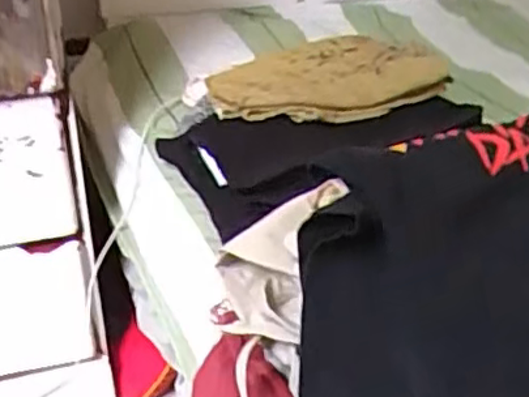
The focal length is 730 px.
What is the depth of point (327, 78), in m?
0.869
